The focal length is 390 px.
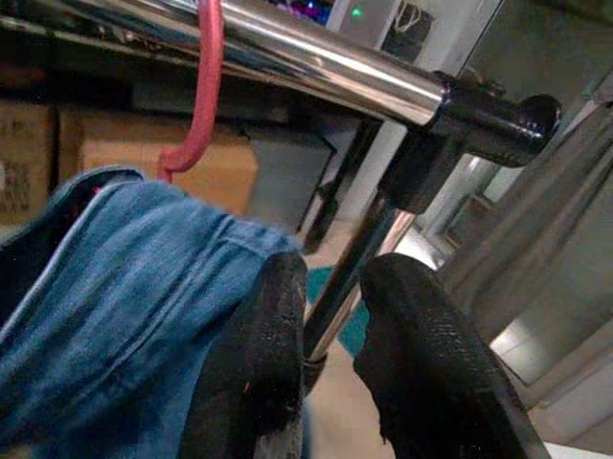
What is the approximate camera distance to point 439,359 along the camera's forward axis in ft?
0.202

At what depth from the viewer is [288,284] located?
83mm

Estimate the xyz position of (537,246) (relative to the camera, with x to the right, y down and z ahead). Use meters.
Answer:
(0.605, 0.058, 1.011)

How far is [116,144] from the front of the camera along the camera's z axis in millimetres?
935

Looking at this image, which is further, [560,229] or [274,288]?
[560,229]

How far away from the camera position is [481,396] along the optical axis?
56mm

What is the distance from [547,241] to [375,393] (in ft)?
3.597

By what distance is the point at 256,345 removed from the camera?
0.212 ft

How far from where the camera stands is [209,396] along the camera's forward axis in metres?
0.061

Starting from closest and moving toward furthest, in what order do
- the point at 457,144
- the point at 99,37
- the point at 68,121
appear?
the point at 457,144 → the point at 99,37 → the point at 68,121

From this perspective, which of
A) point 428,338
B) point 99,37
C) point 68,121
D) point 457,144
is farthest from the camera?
point 68,121

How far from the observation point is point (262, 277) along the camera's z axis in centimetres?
8.6

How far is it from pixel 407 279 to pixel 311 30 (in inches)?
3.68

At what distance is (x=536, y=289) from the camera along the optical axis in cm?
104.5

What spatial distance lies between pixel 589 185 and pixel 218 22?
3.543ft

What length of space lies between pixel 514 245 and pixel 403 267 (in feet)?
3.681

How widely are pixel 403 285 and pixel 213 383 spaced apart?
0.040m

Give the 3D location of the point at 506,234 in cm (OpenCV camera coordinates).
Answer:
(55.1, 2.9, 106.8)

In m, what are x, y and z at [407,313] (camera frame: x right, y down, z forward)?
(0.018, 0.016, 0.071)

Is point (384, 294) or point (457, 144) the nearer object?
point (384, 294)

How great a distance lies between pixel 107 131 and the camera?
966 mm

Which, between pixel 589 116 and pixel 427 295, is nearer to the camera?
pixel 427 295
